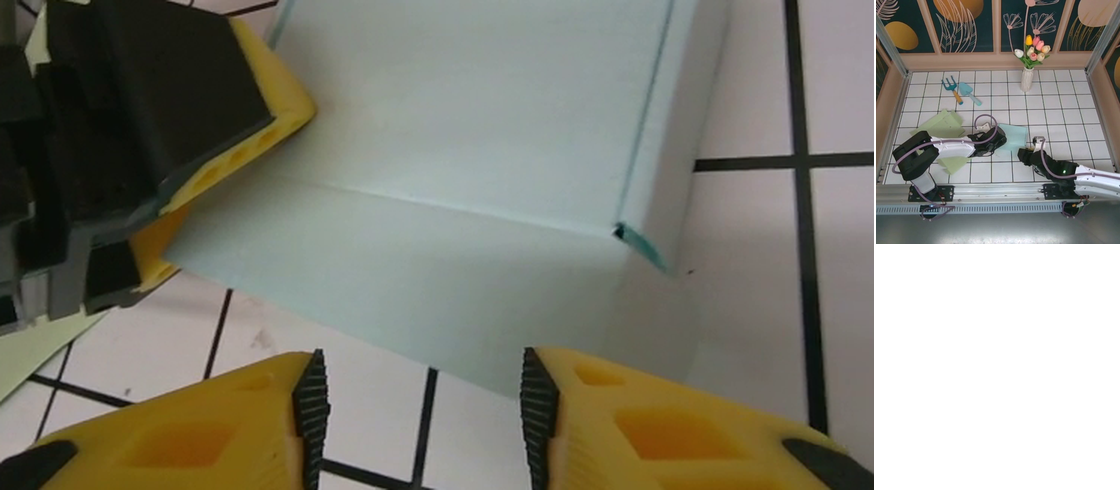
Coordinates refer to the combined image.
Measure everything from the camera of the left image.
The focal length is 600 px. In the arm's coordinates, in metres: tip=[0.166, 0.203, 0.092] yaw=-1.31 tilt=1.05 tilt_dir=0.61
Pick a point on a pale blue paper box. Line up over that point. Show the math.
Pale blue paper box: at (502, 52)
Going straight down, the gripper lands at: (588, 420)
Error right in the picture ≈ 0.002 m
Error up in the picture ≈ 0.093 m
Picture right, in the arm's axes = (cos(yaw), sin(yaw)) = (cos(-1.31), sin(-1.31)) = (0.258, -0.966)
Picture up, in the arm's axes = (-sin(yaw), cos(yaw)) = (0.966, 0.258)
Move = error right × picture right + error up × picture up = 0.002 × (0.258, -0.966) + 0.093 × (0.966, 0.258) = (0.090, 0.022) m
Target = tip + move = (0.166, 0.203) + (0.090, 0.022) = (0.256, 0.225) m
Distance to move = √(0.090² + 0.022²) = 0.093 m
Lined up already (within 0.02 m)? 0.093 ≥ 0.02, so no
